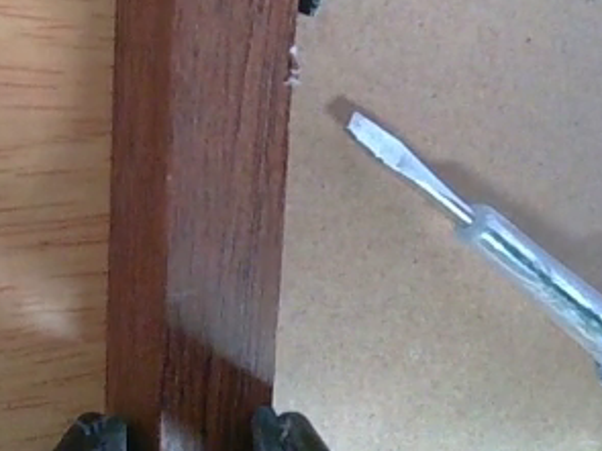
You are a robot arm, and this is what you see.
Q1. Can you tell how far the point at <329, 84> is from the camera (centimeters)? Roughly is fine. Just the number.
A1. 10

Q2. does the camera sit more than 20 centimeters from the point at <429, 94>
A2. no

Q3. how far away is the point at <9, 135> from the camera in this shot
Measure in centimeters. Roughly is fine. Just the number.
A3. 8

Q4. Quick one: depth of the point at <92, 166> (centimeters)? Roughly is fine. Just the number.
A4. 9

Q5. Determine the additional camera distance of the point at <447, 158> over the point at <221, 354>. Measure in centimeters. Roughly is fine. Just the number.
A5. 3

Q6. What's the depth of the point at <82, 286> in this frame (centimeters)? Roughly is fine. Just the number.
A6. 9

